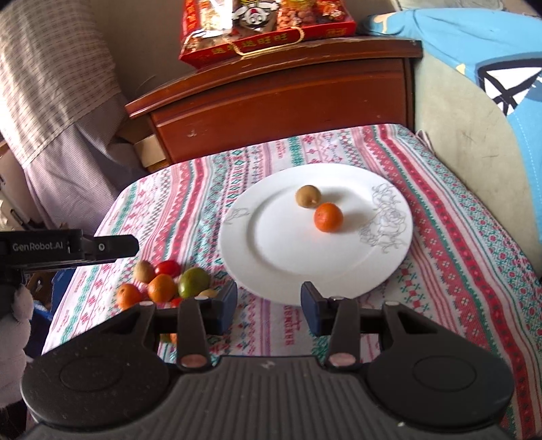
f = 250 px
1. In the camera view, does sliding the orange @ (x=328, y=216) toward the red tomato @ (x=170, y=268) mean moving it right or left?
left
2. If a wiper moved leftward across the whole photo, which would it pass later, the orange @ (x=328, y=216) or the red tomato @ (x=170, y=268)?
the red tomato
